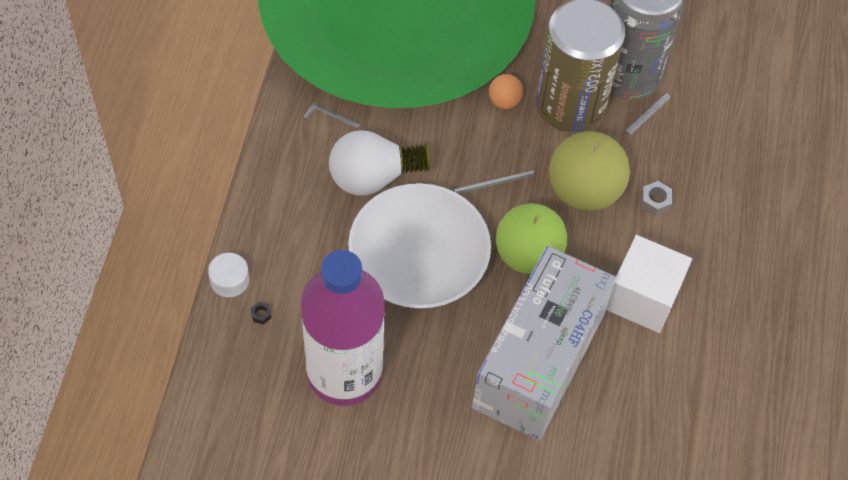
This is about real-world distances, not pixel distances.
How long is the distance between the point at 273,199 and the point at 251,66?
3.552ft

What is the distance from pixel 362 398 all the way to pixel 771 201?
418 millimetres

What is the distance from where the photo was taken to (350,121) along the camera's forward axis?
1342 millimetres

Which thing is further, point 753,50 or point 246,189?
point 753,50

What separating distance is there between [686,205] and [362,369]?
0.355 m

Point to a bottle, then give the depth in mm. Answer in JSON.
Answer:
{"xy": [343, 330], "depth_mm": 1092}

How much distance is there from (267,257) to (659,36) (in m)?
0.395

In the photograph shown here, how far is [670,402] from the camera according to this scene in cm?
122.1

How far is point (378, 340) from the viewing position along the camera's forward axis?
1135 mm

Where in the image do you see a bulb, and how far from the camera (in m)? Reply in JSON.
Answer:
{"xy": [373, 162], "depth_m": 1.264}

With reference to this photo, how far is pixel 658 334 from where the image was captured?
1251mm

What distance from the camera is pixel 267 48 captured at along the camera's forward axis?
236.6 cm

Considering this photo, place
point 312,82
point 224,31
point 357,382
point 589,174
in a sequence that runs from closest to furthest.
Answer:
1. point 357,382
2. point 589,174
3. point 312,82
4. point 224,31

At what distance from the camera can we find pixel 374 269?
126.2cm

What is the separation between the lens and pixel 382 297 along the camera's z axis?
3.649 ft

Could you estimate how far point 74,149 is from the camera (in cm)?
192.4

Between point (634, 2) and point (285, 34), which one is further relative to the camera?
point (285, 34)

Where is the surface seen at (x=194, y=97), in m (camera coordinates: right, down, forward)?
(-0.365, -0.226, 2.314)

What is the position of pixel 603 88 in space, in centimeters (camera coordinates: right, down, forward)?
(15.9, -13.5, 129.3)
